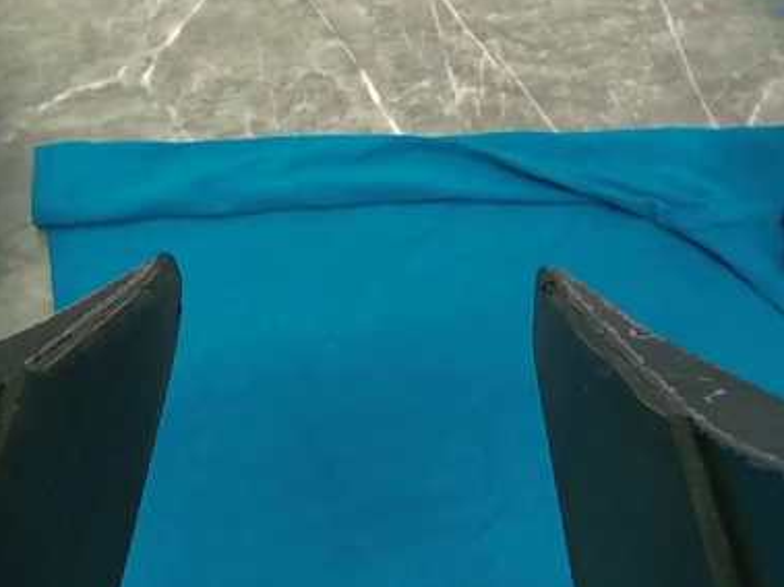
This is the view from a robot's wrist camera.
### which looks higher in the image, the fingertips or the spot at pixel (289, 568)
The fingertips

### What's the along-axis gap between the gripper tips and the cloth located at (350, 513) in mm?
41

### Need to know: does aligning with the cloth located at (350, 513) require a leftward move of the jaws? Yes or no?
Yes

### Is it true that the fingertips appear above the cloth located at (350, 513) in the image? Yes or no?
Yes

